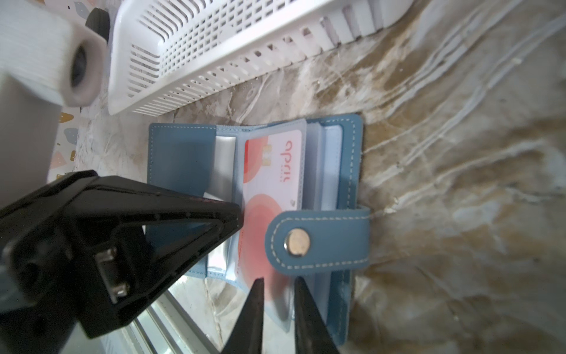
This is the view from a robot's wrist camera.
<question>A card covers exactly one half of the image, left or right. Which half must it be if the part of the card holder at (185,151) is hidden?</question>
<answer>Left.</answer>
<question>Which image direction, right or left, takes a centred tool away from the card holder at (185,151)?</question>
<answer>Right.</answer>
